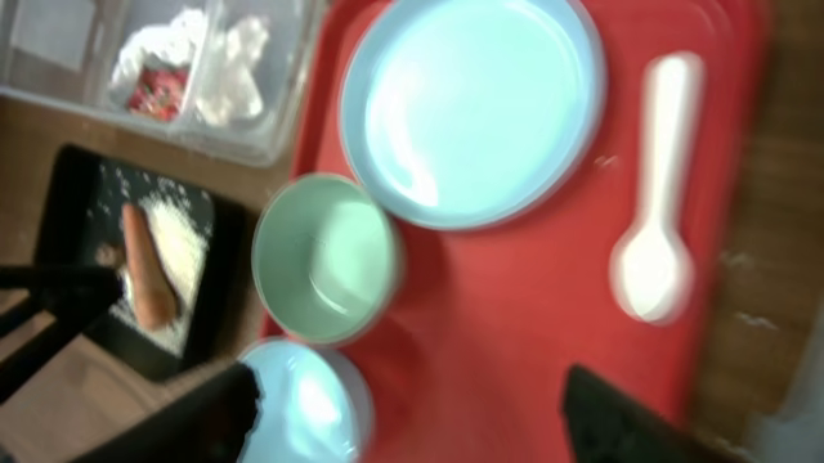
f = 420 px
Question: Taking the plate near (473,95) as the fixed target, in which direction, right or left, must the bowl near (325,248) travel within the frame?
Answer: right

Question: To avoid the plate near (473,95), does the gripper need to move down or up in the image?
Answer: down

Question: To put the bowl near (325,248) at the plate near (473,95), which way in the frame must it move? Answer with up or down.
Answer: up

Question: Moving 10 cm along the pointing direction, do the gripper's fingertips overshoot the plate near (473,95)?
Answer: nope

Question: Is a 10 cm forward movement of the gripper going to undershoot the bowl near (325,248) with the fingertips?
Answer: yep

